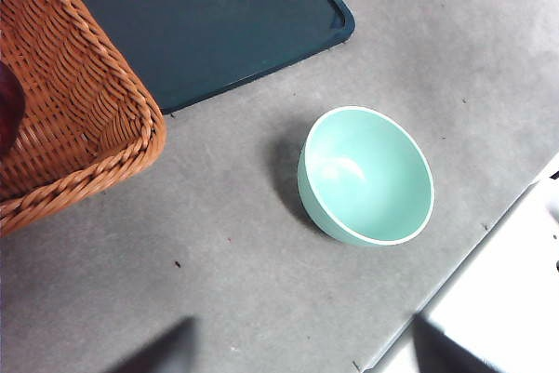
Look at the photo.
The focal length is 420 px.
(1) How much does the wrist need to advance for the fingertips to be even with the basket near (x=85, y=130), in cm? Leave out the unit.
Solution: 19.4
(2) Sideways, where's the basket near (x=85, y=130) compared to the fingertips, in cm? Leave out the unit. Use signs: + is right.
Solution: -15.4
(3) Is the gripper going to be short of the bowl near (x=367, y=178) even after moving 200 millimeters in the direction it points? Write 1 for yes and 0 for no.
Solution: 1
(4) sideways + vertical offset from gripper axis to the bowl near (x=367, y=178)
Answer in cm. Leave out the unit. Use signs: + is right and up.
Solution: +5.9, -2.8
